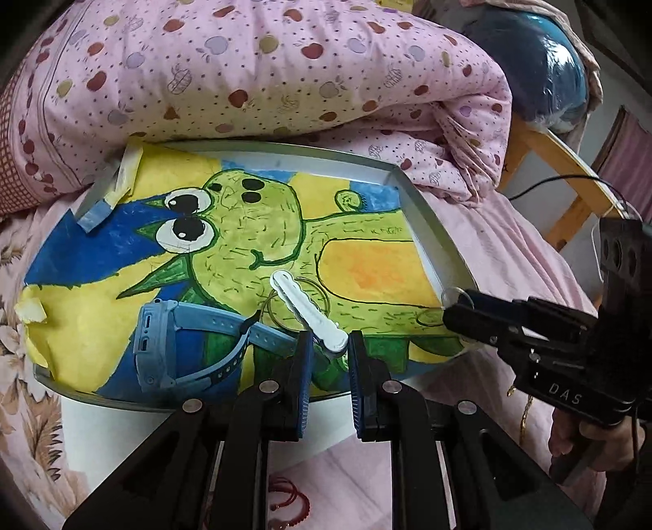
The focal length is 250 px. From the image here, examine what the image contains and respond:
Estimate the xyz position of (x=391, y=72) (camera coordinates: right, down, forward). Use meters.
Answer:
(0.062, -0.195, 0.176)

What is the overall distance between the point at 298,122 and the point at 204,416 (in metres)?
0.26

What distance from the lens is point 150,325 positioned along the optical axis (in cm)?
9.9

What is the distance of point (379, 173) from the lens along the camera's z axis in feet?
0.99

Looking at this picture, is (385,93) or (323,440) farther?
(385,93)

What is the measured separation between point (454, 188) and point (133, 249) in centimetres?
40.5

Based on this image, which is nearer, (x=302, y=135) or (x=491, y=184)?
(x=302, y=135)

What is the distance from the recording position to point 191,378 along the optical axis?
0.329 ft

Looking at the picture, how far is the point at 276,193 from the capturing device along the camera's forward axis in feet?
0.80

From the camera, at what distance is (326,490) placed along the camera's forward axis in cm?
10.7

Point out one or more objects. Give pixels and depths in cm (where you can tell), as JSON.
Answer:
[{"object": "white hair clip", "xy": [308, 310], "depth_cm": 12.6}, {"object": "rolled pink apple-print quilt", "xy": [253, 69], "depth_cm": 14.5}, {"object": "framed cartoon painting", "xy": [359, 261], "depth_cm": 22.3}, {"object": "red string bracelet", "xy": [287, 500]}, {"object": "blue watch", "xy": [179, 347]}, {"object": "wooden chair", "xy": [567, 163]}]

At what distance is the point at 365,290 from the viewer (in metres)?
0.20

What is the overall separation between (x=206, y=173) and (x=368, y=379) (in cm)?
25.2

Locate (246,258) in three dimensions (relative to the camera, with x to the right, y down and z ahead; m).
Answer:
(-0.064, -0.013, 0.191)

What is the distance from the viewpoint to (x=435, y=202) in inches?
13.04

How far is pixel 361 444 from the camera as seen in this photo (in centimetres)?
13.1

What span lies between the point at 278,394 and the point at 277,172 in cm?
24.8

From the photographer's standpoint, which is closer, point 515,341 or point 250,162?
point 515,341
